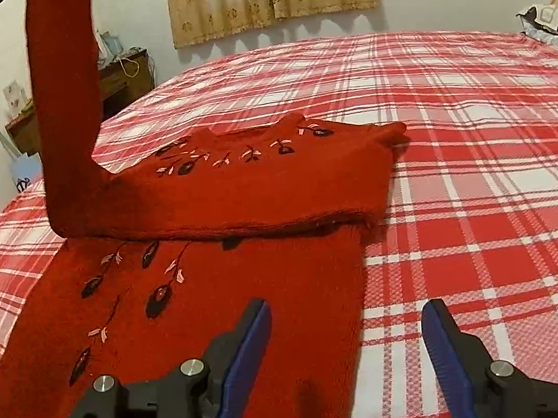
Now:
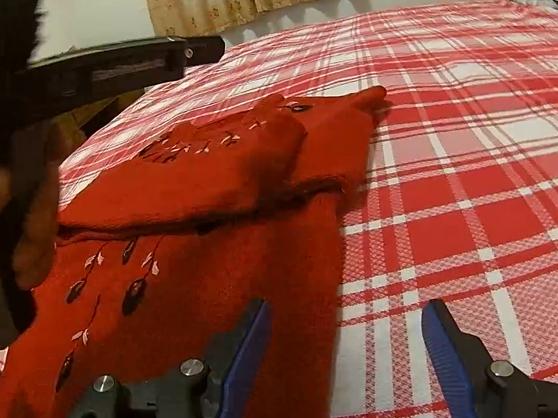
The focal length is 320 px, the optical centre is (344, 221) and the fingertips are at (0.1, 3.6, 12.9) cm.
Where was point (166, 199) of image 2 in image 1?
[186, 206]
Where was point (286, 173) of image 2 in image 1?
[310, 200]
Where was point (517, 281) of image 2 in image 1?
[514, 319]
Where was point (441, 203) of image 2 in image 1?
[453, 244]
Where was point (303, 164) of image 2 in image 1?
[326, 193]
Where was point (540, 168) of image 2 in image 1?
[541, 219]
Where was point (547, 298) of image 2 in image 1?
[537, 334]
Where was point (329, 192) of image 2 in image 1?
[353, 225]
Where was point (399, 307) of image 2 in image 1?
[413, 333]
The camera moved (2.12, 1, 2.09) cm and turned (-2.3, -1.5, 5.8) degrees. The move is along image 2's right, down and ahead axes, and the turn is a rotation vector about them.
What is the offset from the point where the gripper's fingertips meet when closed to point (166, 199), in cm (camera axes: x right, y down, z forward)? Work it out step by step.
In image 1: (186, 206)
Lens distortion: too large to triangulate
Depth by eye ≈ 24.4 cm
Right of the camera ≈ -15.3 cm
Down from the camera ≈ -1.9 cm
Offset = (right, down, depth) − fingertips = (-15.3, -1.9, 24.4) − (0.1, 3.6, 12.9) = (-15.4, -5.5, 11.5) cm
Between the fingers? no
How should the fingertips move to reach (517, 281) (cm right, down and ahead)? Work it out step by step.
In image 1: (514, 319)
Lens distortion: too large to triangulate
Depth by eye ≈ 12.4 cm
Right of the camera ≈ 7.7 cm
Down from the camera ≈ 2.6 cm
Offset = (right, down, depth) − fingertips = (7.7, 2.6, 12.4) − (0.1, 3.6, 12.9) = (7.6, -1.0, -0.5) cm
Between the fingers? no
